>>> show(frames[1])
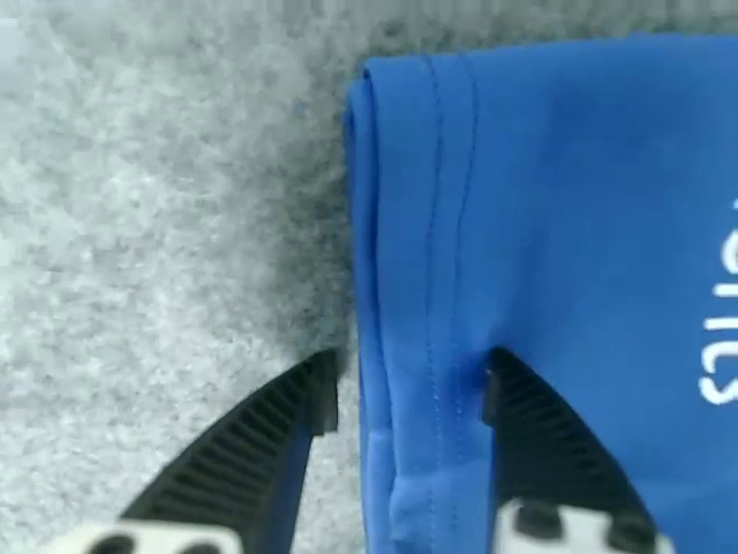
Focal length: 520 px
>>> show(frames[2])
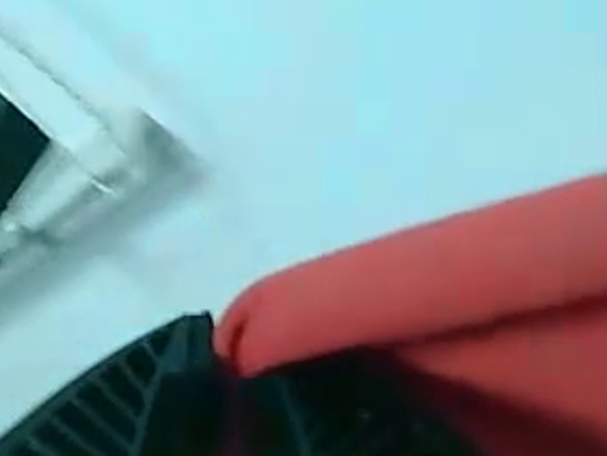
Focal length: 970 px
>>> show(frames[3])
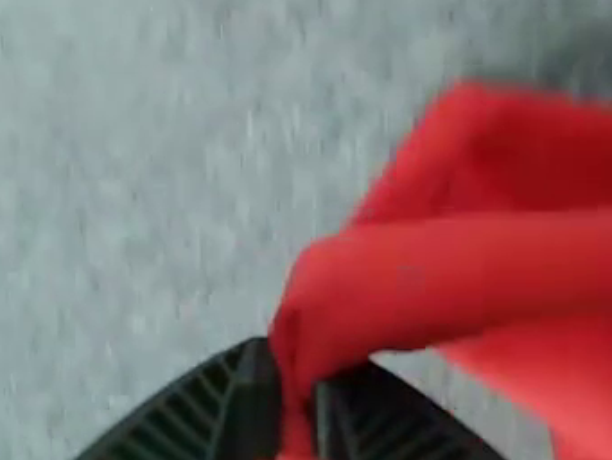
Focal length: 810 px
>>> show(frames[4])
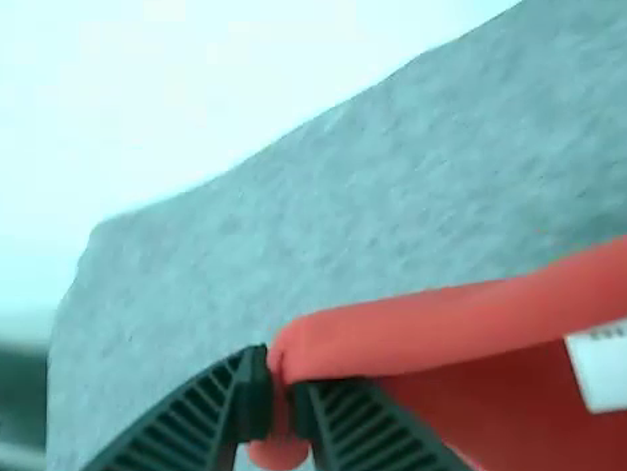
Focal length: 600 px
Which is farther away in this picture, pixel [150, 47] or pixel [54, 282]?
Pixel [54, 282]
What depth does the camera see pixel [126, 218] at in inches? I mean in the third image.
11.4 inches
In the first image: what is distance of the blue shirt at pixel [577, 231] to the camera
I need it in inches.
4.2 inches
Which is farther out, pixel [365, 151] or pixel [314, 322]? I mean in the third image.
Pixel [365, 151]
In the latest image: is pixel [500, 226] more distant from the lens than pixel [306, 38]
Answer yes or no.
No
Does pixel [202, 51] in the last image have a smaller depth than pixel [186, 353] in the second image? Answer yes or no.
No
